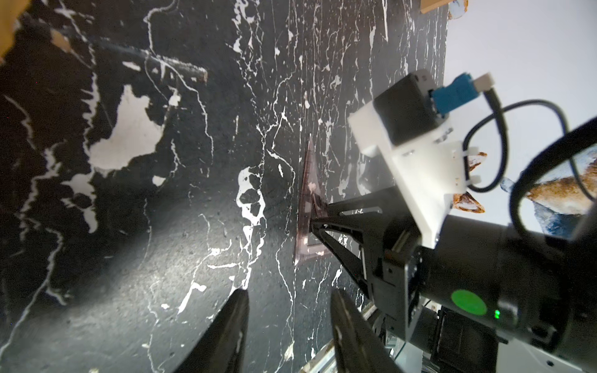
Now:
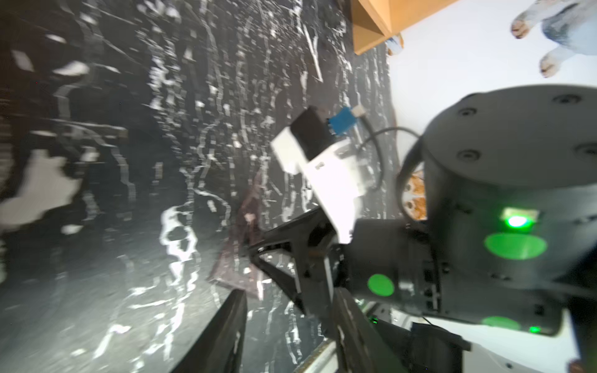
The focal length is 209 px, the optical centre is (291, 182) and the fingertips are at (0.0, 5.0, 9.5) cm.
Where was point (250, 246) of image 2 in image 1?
[313, 219]
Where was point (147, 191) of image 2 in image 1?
[225, 147]
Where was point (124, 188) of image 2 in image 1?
[207, 141]
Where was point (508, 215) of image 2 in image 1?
out of view
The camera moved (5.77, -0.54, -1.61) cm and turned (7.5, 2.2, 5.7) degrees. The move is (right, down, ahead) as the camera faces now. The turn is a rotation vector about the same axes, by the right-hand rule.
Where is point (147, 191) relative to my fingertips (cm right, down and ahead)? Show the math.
In image 1: (225, 147)
Lens distortion: small
With the camera's turn undone = (225, 147) rotated by (-7.5, -2.2, -5.7) degrees = (215, 181)
Parallax in x = 215 − 147 = 68 px
Pixels from centre = 215 − 291 = -76 px
Depth = (focal length × move right − pixels from centre × move ahead) ÷ parallax = (209 × 5.77 − (-76) × (-1.61)) ÷ 68 = (1205.93 − 122.36) ÷ 68 = 1083.57 ÷ 68 = 15.9 cm
Right of the camera = (x − centre x) × depth ÷ focal length = (147 − 291) × 15.9 ÷ 209 = -11.0 cm
Down from the camera = (y − centre y) × depth ÷ focal length = (191 − 182) × 15.9 ÷ 209 = 0.7 cm
From the fingertips = (right, down, depth) − fingertips = (-11.0, 0.7, 15.9) − (0.0, 5.0, 9.5) = (-11.0, -4.3, 6.4) cm
Between the fingers? no
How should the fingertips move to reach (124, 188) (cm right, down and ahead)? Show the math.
In image 1: (207, 141)
Lens distortion: small
With the camera's turn undone = (207, 141) rotated by (-7.5, -2.2, -5.7) degrees = (196, 177)
Parallax in x = 196 − 124 = 72 px
Pixels from centre = 196 − 291 = -95 px
Depth = (focal length × move right − pixels from centre × move ahead) ÷ parallax = (209 × 5.77 − (-95) × (-1.61)) ÷ 72 = (1205.93 − 152.95) ÷ 72 = 1052.98 ÷ 72 = 14.6 cm
Right of the camera = (x − centre x) × depth ÷ focal length = (124 − 291) × 14.6 ÷ 209 = -11.7 cm
Down from the camera = (y − centre y) × depth ÷ focal length = (188 − 182) × 14.6 ÷ 209 = 0.4 cm
From the fingertips = (right, down, depth) − fingertips = (-11.7, 0.4, 14.6) − (0.0, 5.0, 9.5) = (-11.7, -4.6, 5.1) cm
Between the fingers? no
